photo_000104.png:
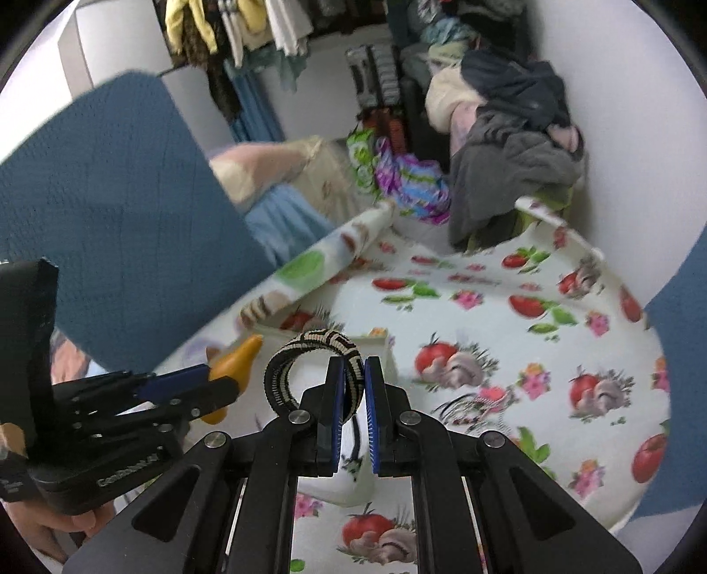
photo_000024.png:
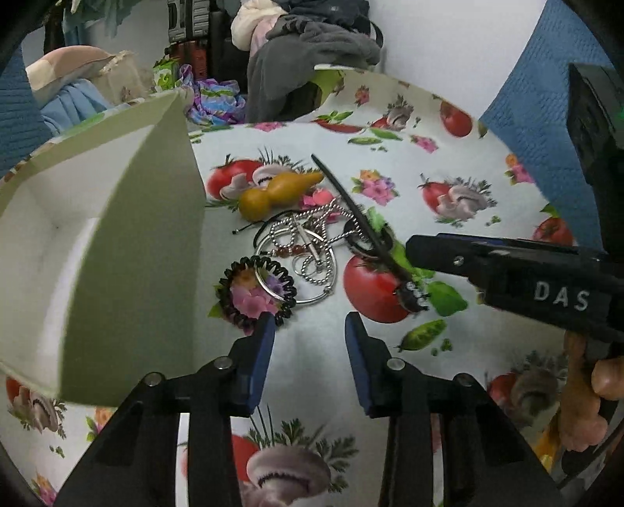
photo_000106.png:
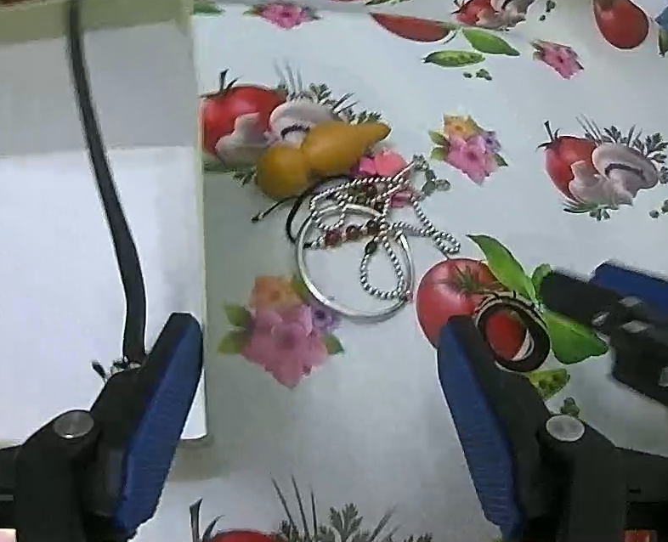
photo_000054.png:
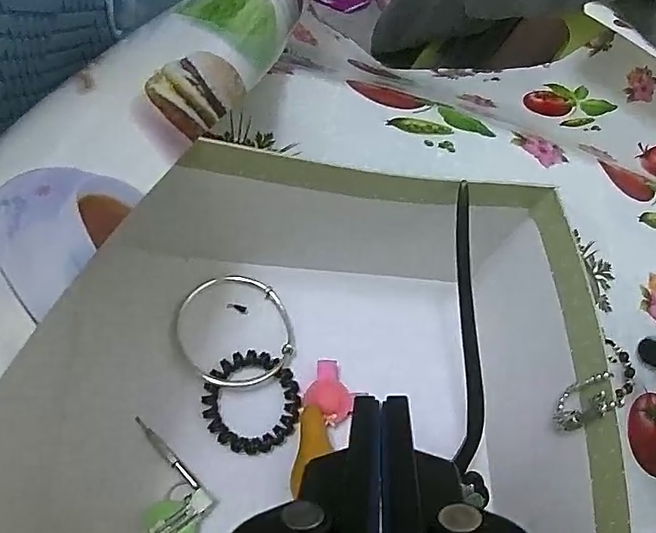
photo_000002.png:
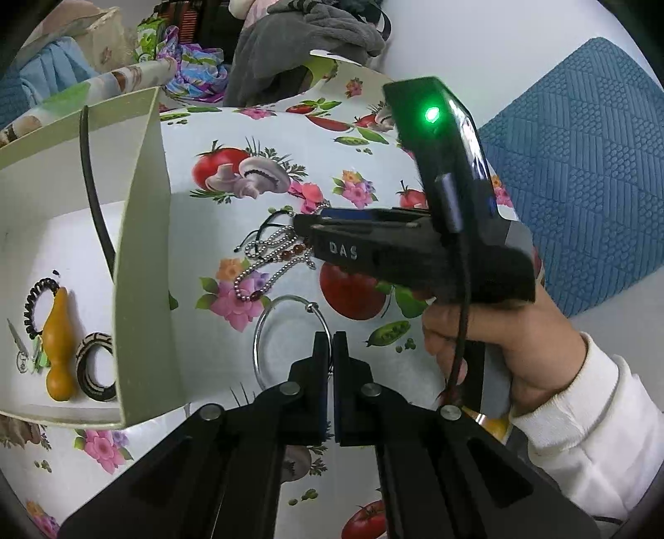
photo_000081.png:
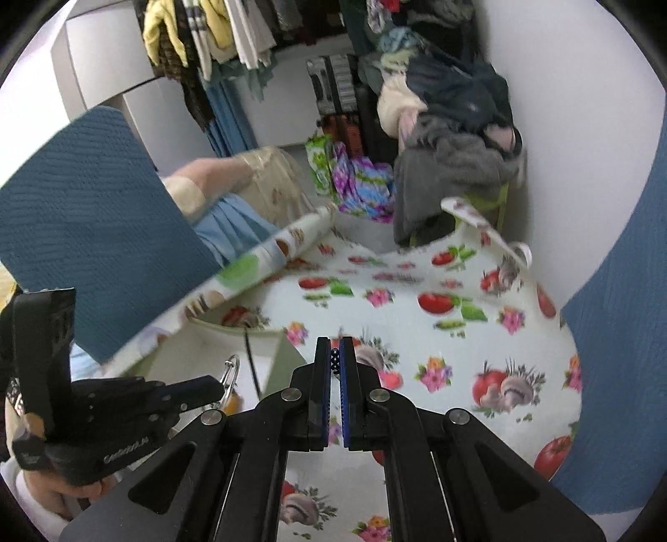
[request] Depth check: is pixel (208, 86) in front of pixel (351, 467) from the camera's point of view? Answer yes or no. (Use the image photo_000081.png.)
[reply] No.
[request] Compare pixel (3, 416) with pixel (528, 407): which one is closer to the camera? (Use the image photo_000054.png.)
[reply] Pixel (3, 416).
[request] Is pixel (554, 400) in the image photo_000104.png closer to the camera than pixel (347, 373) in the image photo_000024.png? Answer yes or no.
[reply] No.
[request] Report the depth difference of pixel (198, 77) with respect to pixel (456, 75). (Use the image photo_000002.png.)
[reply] Roughly 0.313 meters.
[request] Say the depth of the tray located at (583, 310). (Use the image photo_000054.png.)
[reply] Roughly 0.222 meters.
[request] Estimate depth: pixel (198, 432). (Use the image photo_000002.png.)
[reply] Roughly 0.054 meters.
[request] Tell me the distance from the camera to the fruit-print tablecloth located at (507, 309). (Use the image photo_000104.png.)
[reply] Roughly 0.376 meters.
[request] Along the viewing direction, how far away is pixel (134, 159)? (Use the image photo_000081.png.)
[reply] Roughly 0.334 meters.
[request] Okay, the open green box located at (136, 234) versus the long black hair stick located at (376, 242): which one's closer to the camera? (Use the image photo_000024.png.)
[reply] The open green box.
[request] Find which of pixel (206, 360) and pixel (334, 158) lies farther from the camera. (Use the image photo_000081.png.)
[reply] Pixel (334, 158).
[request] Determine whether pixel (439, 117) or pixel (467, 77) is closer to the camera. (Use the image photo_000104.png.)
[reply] Pixel (467, 77).
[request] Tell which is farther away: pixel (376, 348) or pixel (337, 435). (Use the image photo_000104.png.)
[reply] Pixel (376, 348).
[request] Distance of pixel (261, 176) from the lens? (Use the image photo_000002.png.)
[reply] Roughly 0.233 meters.
